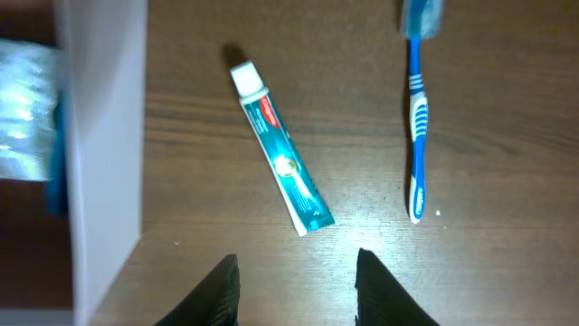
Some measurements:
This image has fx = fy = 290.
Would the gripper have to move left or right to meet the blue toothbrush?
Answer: right
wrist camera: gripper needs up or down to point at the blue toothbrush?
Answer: up
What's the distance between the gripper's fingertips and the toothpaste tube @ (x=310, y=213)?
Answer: 6 inches
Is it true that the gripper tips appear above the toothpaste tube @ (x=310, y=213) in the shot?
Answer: no
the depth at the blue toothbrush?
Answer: 8 inches
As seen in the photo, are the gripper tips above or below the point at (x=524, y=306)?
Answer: above
